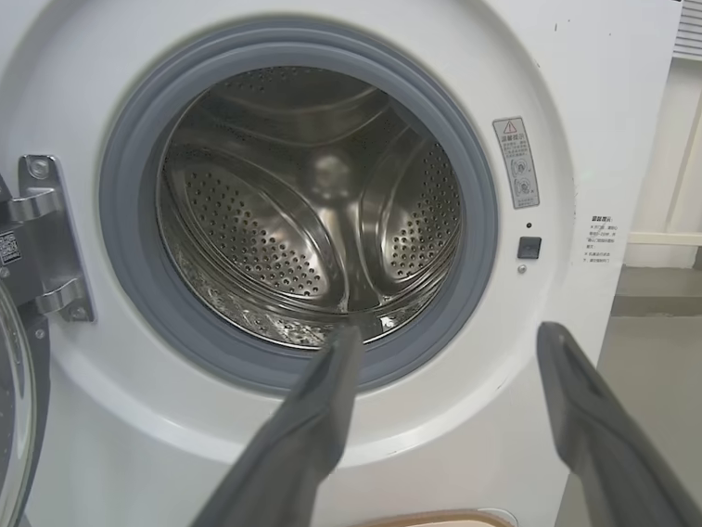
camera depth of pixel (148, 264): 43 cm.
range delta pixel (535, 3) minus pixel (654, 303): -95 cm.
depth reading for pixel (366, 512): 52 cm.
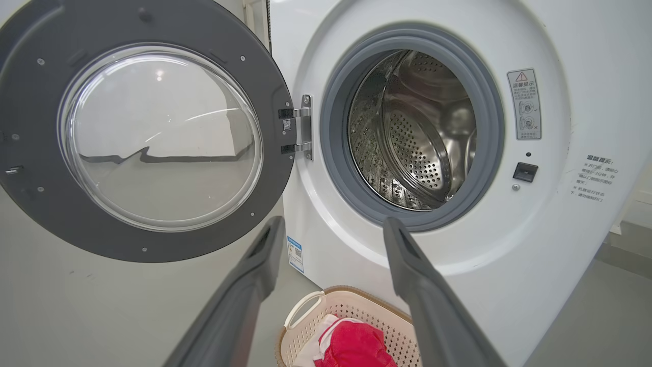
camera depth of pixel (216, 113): 43 cm.
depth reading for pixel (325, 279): 68 cm.
